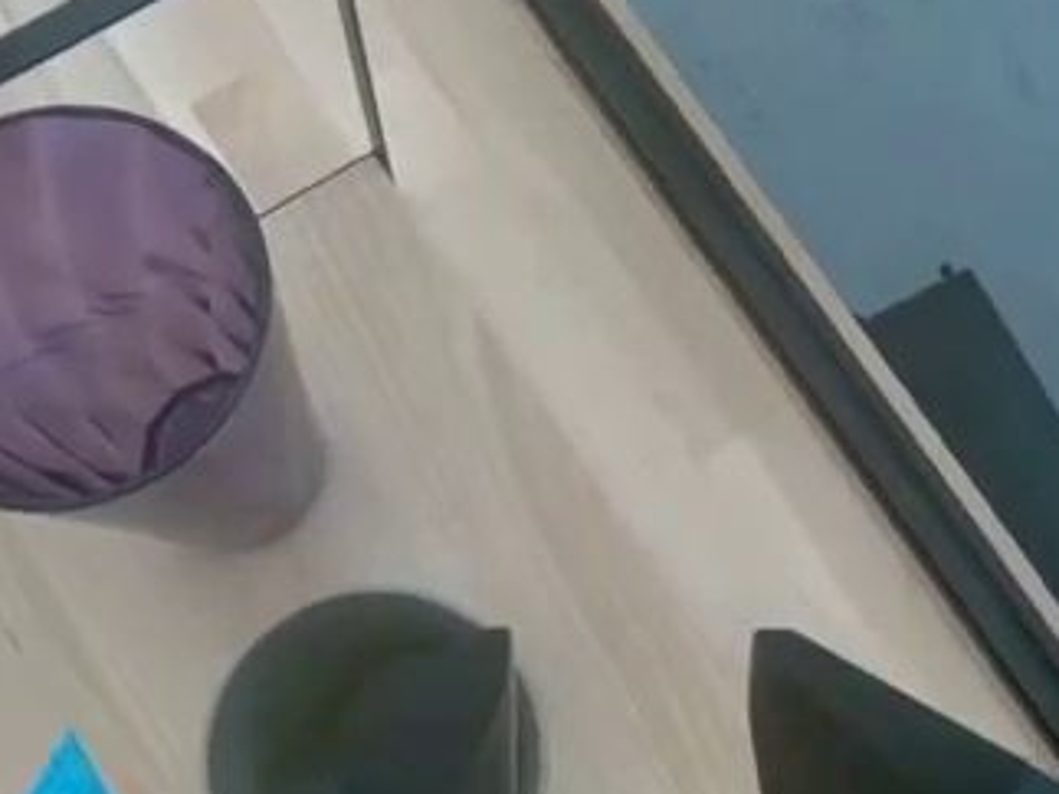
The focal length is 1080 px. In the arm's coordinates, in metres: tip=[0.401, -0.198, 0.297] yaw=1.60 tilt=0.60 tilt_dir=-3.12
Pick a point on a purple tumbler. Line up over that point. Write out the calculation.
Purple tumbler: pixel (67, 339)
Going straight down, the gripper lands at: (543, 749)
Gap right in the picture ~ -0.132 m
Gap up in the picture ~ 0.107 m
Picture right, in the arm's axes = (cos(yaw), sin(yaw)) = (cos(1.60), sin(1.60)) = (-0.029, 1.000)
Picture up, in the arm's axes = (-sin(yaw), cos(yaw)) = (-1.000, -0.029)
Move = gap right * picture right + gap up * picture up = -0.132 * (-0.029, 1.000) + 0.107 * (-1.000, -0.029) = (-0.103, -0.135) m
New position = tip + move = (0.401, -0.198) + (-0.103, -0.135) = (0.298, -0.333) m
Length of the move = sqrt((-0.103)**2 + (-0.135)**2) = 0.170 m
Already lined up (within 0.02 m)? 0.170 >= 0.02, so no
